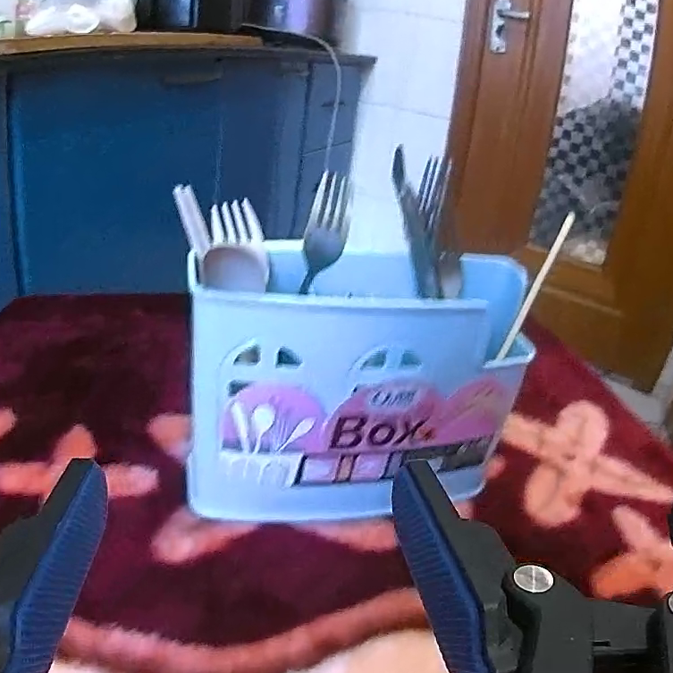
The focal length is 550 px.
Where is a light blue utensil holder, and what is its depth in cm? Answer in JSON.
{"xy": [317, 392], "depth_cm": 26.2}
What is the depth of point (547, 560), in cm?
26.9
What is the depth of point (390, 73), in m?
1.499
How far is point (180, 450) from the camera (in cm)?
35.2
